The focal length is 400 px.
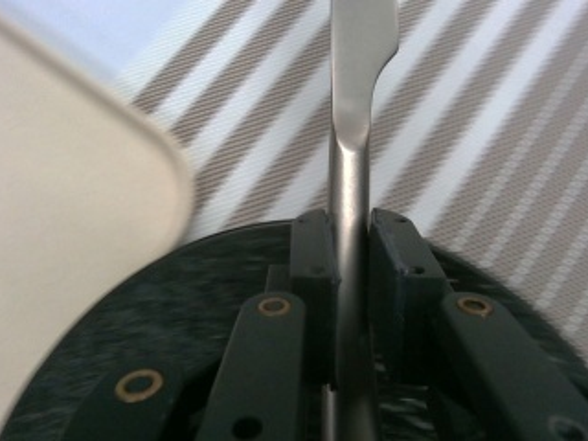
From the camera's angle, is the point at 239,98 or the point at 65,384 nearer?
the point at 65,384

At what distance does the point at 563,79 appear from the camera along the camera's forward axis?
16.7 centimetres

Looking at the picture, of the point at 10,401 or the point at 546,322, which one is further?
the point at 10,401

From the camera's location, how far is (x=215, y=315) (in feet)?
0.455

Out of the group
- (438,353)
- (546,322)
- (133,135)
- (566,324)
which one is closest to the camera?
(438,353)

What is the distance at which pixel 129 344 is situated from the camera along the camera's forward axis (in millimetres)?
137

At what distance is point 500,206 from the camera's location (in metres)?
0.157

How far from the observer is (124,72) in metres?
0.182

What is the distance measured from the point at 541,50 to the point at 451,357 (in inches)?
6.58

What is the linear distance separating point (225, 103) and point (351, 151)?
0.085 meters

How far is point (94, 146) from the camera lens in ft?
0.572

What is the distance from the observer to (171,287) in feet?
0.454

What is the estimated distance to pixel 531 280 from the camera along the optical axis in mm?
150

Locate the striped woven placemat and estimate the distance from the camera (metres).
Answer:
(530, 138), 0.162 metres

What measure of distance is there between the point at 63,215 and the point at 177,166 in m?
0.053

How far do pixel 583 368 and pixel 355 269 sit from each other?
0.070 metres

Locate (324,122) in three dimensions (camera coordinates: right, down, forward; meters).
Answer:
(0.013, -0.042, 0.170)

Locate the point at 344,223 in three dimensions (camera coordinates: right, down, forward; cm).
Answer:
(1.3, 0.1, 10.4)

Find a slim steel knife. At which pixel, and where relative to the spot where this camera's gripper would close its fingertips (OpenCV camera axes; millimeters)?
(355, 111), offset (4, -38, 4)
